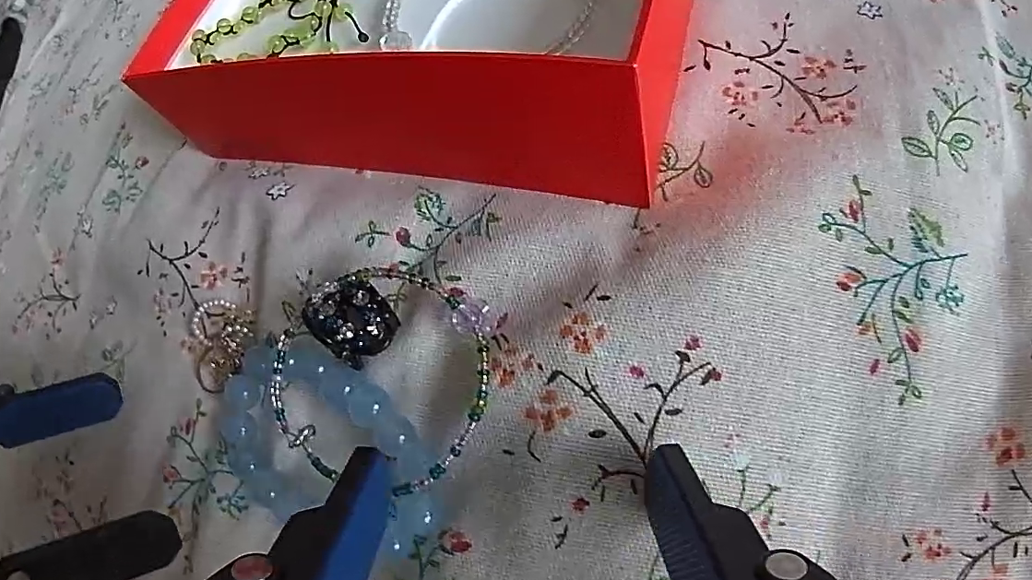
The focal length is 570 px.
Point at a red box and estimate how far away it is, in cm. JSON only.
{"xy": [424, 117], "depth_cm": 13.5}
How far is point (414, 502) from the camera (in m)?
0.137
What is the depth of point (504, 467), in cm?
13.3
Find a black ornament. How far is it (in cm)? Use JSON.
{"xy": [347, 319], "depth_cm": 14.4}
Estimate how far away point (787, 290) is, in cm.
12.8
